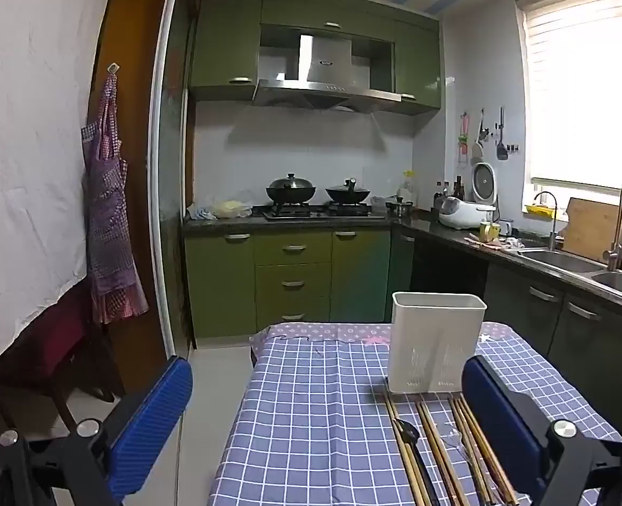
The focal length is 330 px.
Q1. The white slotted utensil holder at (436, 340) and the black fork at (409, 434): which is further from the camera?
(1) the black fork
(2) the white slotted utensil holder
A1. 2

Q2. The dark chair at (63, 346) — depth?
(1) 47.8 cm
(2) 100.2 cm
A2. 2

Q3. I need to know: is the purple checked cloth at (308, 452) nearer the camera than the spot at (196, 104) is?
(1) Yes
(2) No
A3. 1

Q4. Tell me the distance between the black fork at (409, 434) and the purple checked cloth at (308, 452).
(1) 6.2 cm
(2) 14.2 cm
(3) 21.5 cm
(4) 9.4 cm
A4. 2

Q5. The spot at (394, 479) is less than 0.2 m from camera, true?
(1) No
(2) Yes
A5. 1

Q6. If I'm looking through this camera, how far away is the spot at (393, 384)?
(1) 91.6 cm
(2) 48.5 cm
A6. 2

